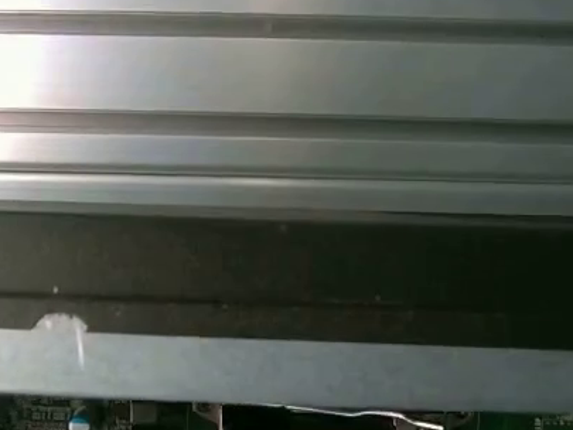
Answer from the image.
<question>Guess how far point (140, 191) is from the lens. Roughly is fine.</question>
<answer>Somewhere near 23cm.</answer>
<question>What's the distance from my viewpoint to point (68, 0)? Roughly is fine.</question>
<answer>22cm.</answer>
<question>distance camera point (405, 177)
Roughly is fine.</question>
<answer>It's 24cm away.</answer>
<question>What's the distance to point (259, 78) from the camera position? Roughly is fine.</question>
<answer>I'd say 23cm.</answer>
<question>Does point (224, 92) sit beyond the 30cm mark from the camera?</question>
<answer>No</answer>
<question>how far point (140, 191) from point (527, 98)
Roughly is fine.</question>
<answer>I'd say 17cm.</answer>
